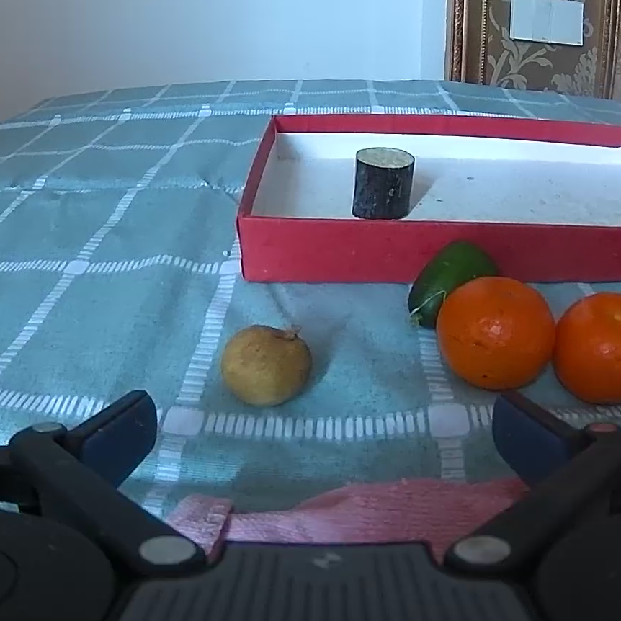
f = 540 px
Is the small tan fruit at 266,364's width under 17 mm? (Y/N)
N
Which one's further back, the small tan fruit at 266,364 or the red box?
red box
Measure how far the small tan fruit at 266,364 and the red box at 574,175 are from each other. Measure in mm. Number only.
313
